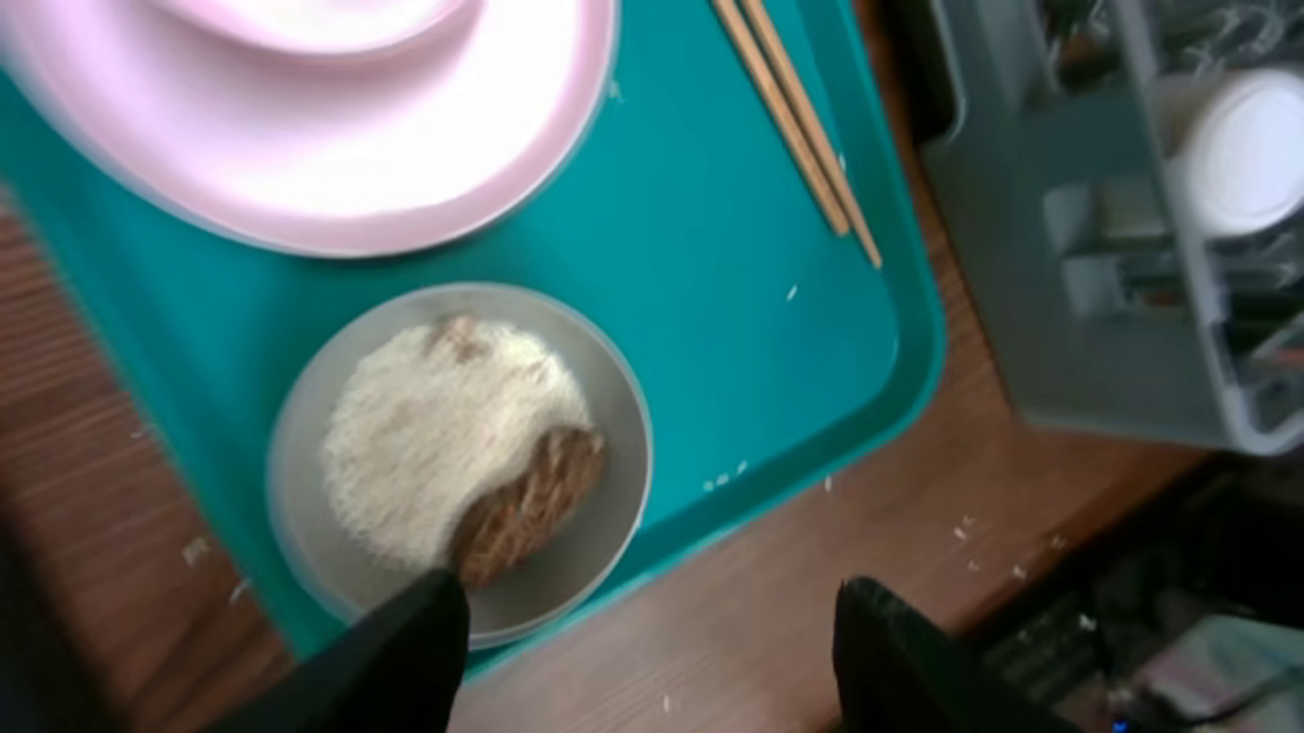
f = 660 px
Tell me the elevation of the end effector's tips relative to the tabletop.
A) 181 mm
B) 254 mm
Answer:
A
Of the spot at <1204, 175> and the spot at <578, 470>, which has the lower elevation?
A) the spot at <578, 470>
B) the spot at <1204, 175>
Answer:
A
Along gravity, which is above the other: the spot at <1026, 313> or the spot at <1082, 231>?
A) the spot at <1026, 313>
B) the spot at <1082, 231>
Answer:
B
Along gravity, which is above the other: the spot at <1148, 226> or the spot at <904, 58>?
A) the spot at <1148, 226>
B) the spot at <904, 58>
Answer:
A
